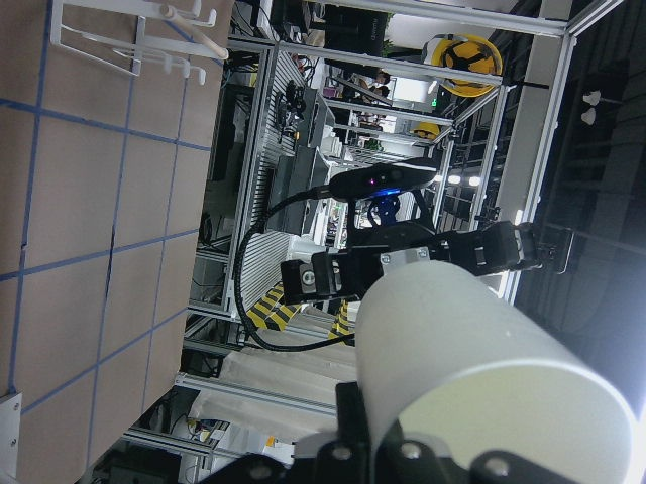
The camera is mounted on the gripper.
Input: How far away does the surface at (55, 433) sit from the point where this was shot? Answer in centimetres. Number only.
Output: 88.3
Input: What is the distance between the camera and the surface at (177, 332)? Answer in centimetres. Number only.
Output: 134.1
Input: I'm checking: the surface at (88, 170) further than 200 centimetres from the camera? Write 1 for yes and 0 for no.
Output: 0
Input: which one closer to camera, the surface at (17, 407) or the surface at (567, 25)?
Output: surface at (17, 407)
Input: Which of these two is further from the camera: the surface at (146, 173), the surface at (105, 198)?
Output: surface at (146, 173)
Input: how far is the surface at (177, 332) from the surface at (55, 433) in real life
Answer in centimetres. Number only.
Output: 47.8
